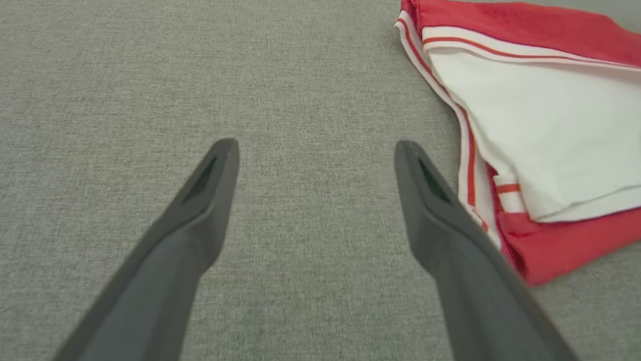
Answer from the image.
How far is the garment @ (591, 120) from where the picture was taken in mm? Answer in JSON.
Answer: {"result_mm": 225}
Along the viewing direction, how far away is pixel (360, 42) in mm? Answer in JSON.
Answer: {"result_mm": 265}
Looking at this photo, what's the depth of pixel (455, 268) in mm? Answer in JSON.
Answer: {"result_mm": 78}
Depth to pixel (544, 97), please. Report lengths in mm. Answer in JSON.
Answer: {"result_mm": 229}
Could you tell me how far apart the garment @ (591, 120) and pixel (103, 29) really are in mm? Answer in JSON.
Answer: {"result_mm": 311}
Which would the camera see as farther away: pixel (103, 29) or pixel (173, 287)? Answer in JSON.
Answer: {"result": "pixel (103, 29)"}
